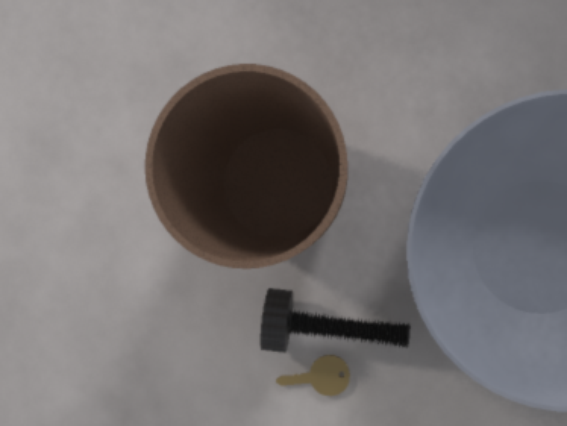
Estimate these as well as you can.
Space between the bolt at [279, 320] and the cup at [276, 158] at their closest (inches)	1.0
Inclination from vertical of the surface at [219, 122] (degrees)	4
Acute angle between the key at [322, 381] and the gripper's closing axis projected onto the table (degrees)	25
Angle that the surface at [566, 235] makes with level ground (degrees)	0
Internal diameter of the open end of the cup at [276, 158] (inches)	3.4
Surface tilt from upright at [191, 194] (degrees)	3
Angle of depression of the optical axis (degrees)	83
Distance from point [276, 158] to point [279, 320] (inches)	4.1
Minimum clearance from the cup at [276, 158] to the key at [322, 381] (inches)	3.0
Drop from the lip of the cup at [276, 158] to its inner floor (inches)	4.8
